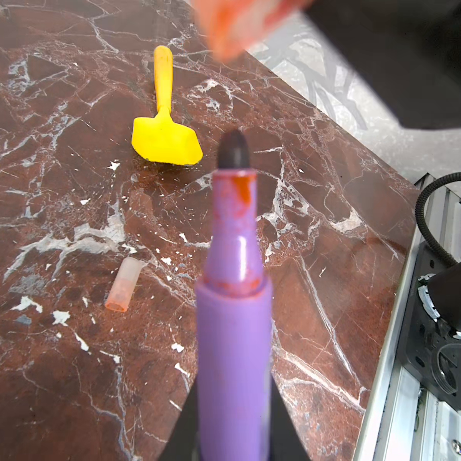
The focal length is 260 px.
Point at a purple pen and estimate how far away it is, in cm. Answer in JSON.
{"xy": [233, 287], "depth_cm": 4.4}
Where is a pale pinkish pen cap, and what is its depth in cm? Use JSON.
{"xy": [123, 287], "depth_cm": 18.9}
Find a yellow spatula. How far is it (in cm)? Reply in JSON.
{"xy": [164, 141], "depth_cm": 29.0}
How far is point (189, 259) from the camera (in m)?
0.234
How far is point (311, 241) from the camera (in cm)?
30.1
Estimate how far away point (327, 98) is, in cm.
56.3
